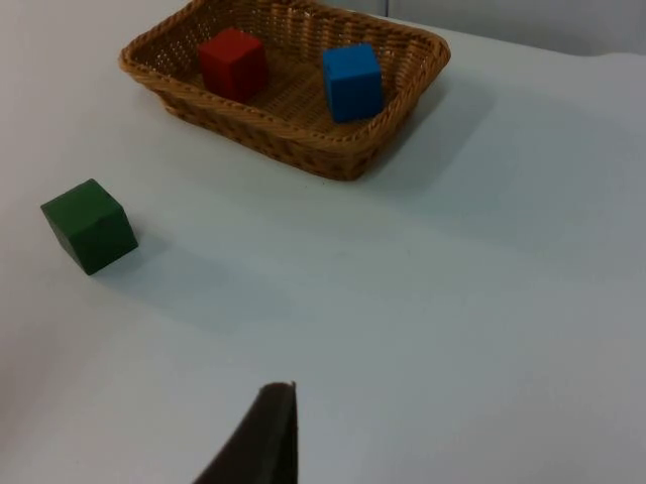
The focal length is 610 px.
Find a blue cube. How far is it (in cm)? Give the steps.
Location: (350, 68)
Endpoints: (347, 47), (359, 118)
Span in pixels = sqrt((359 - 347)^2 + (118 - 47)^2) = 72 px
Physical span ≈ 6.8 cm
Depth = focal length * physical span / span in pixels = 610 * 6.8 / 72 = 57.6 cm
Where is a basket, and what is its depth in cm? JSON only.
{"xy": [286, 123], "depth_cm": 53.6}
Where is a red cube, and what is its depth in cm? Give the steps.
Location: (232, 57)
Endpoints: (201, 71), (265, 59)
Span in pixels = sqrt((265 - 201)^2 + (71 - 59)^2) = 65 px
Physical span ≈ 6.8 cm
Depth = focal length * physical span / span in pixels = 610 * 6.8 / 65 = 63.8 cm
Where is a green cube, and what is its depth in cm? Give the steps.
Location: (88, 221)
Endpoints: (71, 190), (111, 261)
Span in pixels = sqrt((111 - 71)^2 + (261 - 190)^2) = 81 px
Physical span ≈ 6.6 cm
Depth = focal length * physical span / span in pixels = 610 * 6.6 / 81 = 49.7 cm
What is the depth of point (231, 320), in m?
0.48
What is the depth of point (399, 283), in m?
0.49
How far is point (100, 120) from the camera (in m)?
0.65
